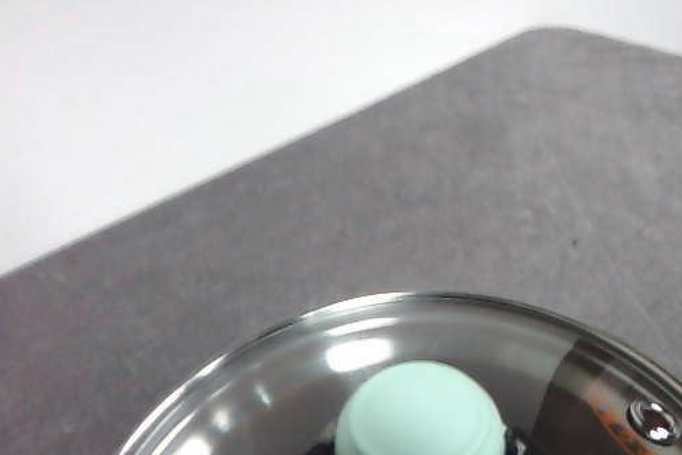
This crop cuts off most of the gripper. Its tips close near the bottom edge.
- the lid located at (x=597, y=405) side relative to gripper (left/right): right
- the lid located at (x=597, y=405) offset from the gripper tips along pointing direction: 5 centimeters
